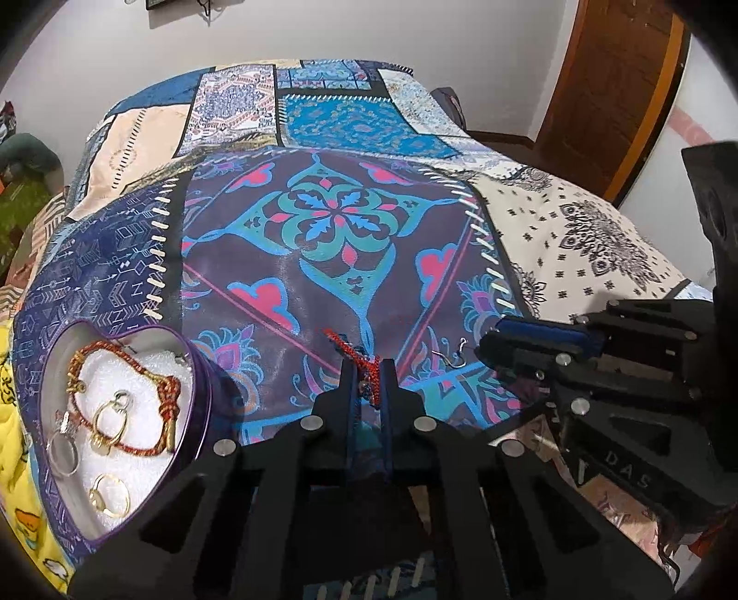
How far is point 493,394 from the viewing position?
0.127 meters

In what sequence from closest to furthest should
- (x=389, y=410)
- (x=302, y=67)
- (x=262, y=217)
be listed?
(x=389, y=410) → (x=262, y=217) → (x=302, y=67)

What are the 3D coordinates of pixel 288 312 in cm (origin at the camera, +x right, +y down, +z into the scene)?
(-3.8, 0.7, 12.8)

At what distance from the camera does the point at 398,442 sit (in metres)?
0.073

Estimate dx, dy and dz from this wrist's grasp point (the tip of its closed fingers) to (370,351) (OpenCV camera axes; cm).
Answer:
(0.0, -1.0, 0.1)

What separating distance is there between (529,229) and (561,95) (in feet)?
6.536

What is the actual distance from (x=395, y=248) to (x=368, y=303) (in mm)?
34

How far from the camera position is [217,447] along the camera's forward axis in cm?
6.2

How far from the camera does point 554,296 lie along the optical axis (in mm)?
158

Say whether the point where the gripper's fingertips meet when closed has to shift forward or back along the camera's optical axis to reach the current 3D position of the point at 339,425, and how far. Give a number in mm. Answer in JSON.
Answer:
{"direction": "back", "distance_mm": 53}

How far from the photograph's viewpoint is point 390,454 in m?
0.070

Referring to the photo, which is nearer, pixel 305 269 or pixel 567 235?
pixel 305 269

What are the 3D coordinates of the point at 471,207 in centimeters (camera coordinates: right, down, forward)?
(6.8, -6.1, 17.5)

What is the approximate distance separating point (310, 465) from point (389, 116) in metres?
0.534

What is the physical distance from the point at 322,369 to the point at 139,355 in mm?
83

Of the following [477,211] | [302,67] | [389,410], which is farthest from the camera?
[302,67]

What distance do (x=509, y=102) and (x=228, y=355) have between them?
2.068 m

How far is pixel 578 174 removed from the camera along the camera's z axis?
4.367 feet

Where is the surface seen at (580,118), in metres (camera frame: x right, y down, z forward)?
(1.322, -1.128, 1.130)

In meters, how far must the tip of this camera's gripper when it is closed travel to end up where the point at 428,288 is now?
0.053

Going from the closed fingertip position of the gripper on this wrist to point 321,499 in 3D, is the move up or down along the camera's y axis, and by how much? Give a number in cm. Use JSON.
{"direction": "down", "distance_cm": 4.5}

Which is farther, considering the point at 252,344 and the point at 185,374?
the point at 252,344

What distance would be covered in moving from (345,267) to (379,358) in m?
0.047

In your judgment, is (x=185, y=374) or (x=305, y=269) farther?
(x=305, y=269)

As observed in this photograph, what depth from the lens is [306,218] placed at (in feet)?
0.483

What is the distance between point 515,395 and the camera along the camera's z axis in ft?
0.418

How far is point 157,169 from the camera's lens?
0.932 feet
